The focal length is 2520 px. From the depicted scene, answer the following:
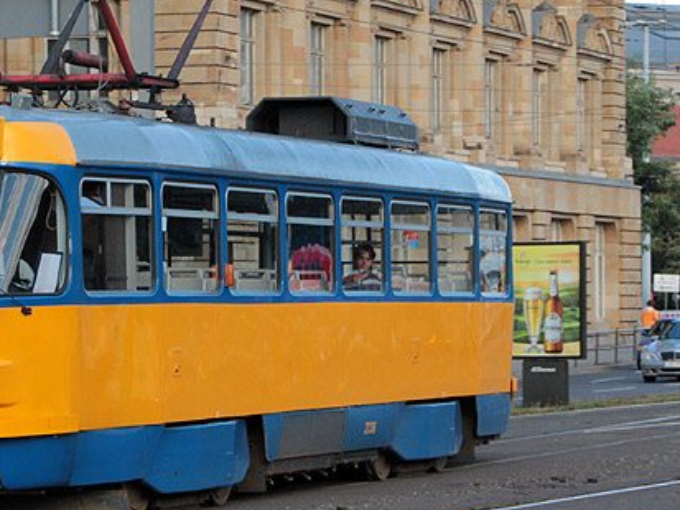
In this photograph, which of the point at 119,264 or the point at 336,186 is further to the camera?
the point at 336,186

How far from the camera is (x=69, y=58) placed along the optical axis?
21.6m

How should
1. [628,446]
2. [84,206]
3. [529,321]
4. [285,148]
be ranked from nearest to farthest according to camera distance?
[84,206], [285,148], [628,446], [529,321]

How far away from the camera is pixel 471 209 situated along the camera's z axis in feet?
81.1

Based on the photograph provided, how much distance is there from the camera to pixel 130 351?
18.1m

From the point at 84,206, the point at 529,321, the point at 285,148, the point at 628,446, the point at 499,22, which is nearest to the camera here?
the point at 84,206

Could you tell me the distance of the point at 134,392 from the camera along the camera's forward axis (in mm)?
18181

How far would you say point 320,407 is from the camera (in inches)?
842

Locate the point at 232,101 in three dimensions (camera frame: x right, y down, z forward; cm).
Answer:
(-245, -352, 5773)

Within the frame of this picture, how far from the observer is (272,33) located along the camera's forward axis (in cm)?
6263

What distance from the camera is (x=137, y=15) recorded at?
3201 centimetres

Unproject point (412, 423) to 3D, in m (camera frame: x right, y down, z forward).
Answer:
(0.67, 1.57, 23.55)

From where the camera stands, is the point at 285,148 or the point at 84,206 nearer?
the point at 84,206

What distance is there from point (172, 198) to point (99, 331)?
59.3 inches

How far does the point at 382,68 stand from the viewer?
6997 cm

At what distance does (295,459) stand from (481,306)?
13.8ft

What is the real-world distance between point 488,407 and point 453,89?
49182mm

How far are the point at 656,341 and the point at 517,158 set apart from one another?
19490mm

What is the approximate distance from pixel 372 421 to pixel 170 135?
463cm

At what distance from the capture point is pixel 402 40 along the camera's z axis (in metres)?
70.9

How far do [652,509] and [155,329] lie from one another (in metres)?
4.29

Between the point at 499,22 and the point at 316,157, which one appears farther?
the point at 499,22

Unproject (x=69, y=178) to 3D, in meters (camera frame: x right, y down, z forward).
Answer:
(-1.87, -0.53, 17.46)
